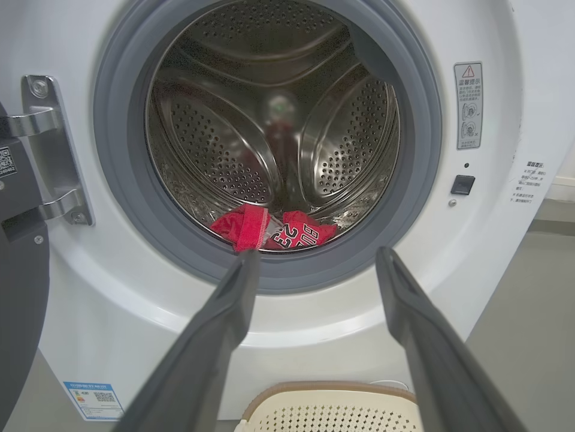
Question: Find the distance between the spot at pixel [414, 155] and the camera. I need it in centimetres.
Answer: about 29.6 centimetres

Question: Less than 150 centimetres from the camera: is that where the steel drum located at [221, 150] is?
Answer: yes

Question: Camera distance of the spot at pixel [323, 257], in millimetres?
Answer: about 388 millimetres

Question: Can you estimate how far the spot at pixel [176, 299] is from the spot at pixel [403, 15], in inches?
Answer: about 15.2 inches

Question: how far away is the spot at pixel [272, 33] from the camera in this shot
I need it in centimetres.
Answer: about 53.2 centimetres

